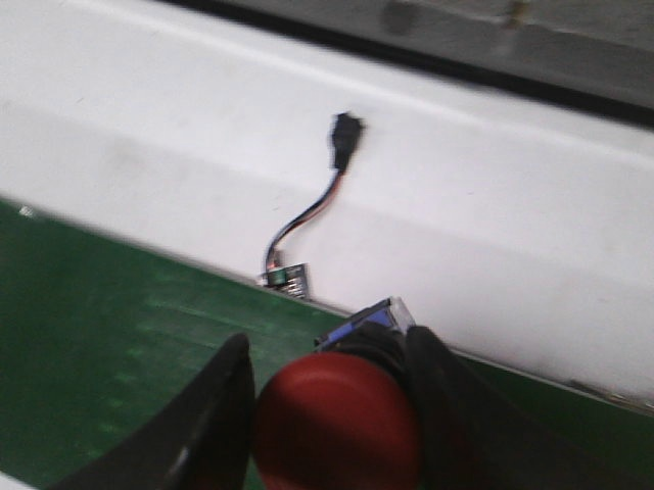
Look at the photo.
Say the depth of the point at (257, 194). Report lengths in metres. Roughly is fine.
0.37 metres.

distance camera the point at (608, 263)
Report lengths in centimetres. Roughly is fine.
32 centimetres.

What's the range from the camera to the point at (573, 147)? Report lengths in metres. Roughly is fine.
0.34 metres.

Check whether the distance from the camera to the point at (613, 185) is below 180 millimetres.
No.

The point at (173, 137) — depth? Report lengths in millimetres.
387 millimetres.

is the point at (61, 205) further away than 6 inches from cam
Yes.

